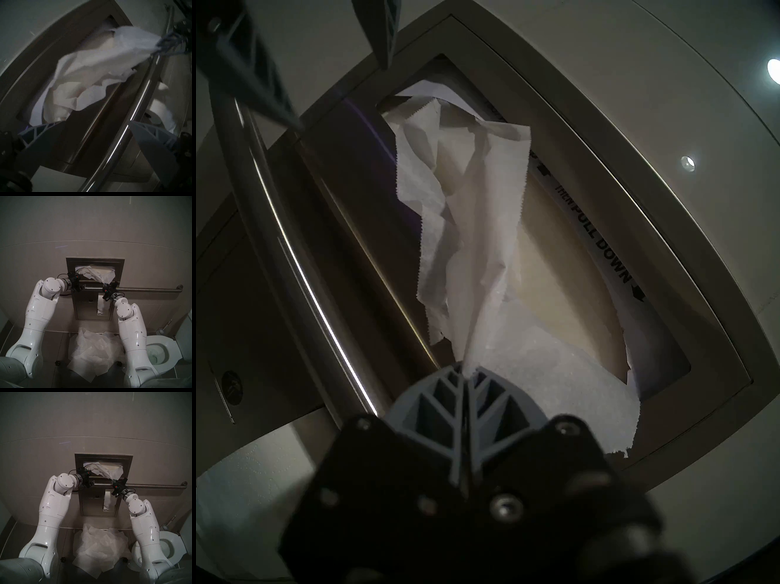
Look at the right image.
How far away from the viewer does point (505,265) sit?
0.130m
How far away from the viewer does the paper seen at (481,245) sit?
0.146m
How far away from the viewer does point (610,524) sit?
0.045m
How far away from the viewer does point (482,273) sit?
0.136m
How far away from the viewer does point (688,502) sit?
0.180m
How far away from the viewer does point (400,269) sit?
0.223m
